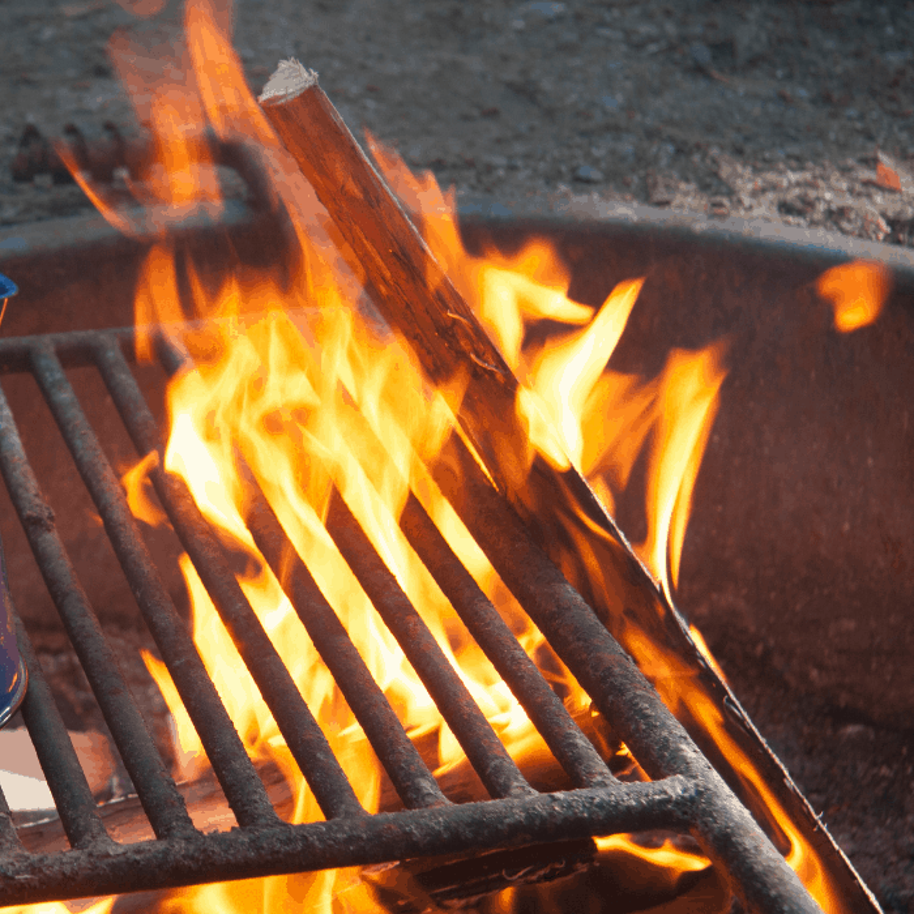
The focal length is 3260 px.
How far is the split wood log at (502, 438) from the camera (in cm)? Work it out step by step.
Edges: (271, 74), (844, 909)
True size ≈ 38.8 cm
Size in the image = sqrt((844 - 271)^2 + (909 - 74)^2) = 1013 px
Distance = focal length * true size / size in the image = 3260 * 38.8 / 1013 = 124.9 cm
